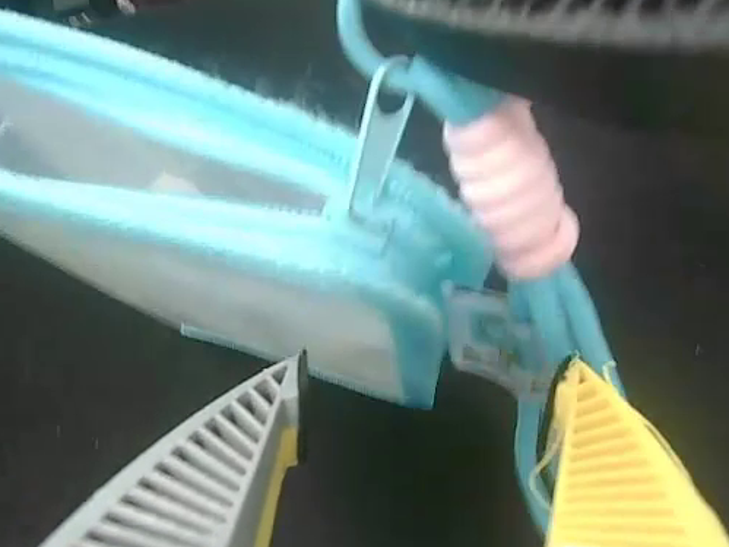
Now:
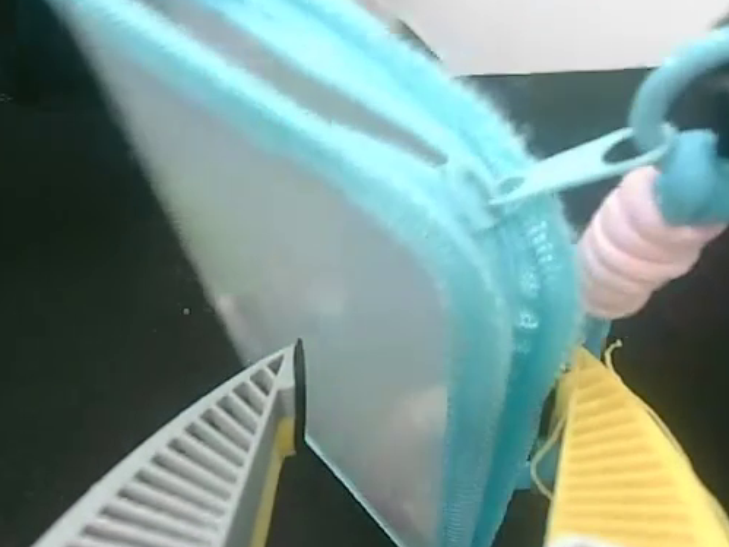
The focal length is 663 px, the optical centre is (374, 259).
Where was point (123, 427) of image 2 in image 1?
[60, 386]
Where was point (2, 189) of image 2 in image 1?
out of view
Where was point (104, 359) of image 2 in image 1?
[27, 330]
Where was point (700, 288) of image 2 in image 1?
[571, 144]
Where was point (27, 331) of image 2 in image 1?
out of view
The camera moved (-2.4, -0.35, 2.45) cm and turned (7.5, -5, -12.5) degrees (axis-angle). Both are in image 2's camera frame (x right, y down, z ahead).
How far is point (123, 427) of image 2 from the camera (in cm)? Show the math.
Match in image 1: (60, 386)
Lens distortion: small
With the camera's turn undone = (60, 386) rotated by (-7.5, 5, 12.5) degrees = (92, 406)
Disparity in x = 92 - 123 = -31 px
Pixels from centre = 92 - 374 = -282 px
Depth = (focal length · move right - pixels from centre · move ahead) / disparity = (663 · (-2.4) - (-282) · 2.45) / (-31) = (-1591.2 - (-690.9)) / (-31) = -900.3 / (-31) = 29.0 cm
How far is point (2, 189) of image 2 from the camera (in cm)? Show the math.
Match in image 1: out of view, so can't triangulate
Depth by eye ≈ 41.2 cm
